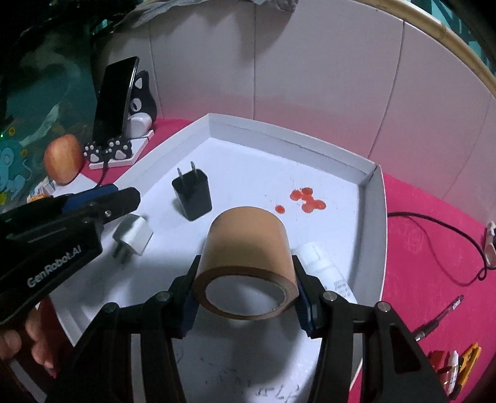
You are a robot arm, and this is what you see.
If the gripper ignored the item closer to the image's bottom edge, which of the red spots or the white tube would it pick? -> The red spots.
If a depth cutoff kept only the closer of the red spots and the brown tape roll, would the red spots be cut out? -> Yes.
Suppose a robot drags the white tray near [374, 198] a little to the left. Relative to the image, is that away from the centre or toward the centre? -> Toward the centre.
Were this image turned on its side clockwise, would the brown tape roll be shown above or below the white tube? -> Above.
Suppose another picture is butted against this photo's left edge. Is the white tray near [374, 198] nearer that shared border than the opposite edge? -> No.
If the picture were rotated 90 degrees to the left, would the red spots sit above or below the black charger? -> Above.
